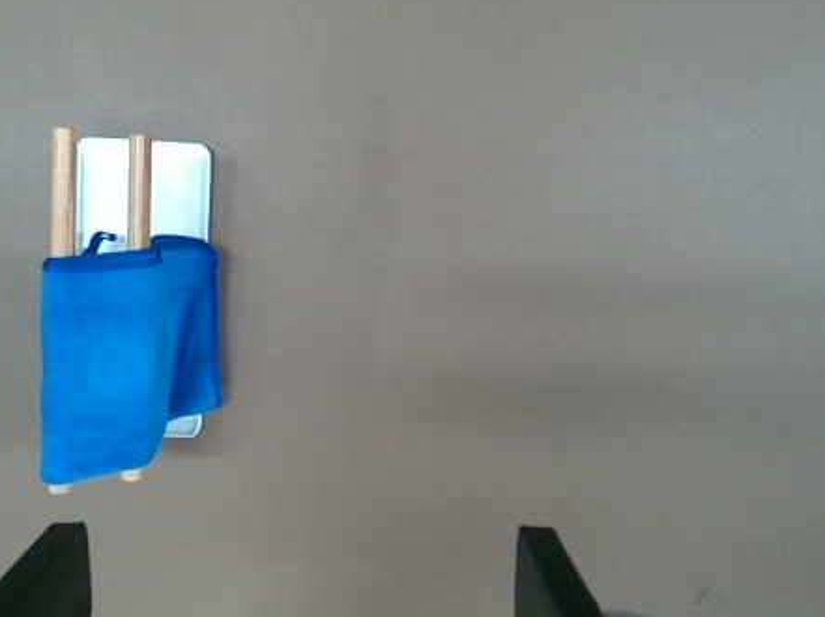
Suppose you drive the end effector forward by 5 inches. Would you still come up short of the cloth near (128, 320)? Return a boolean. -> true
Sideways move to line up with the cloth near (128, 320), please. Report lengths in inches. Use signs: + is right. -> -5.4
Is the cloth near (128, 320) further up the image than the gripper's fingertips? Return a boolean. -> true
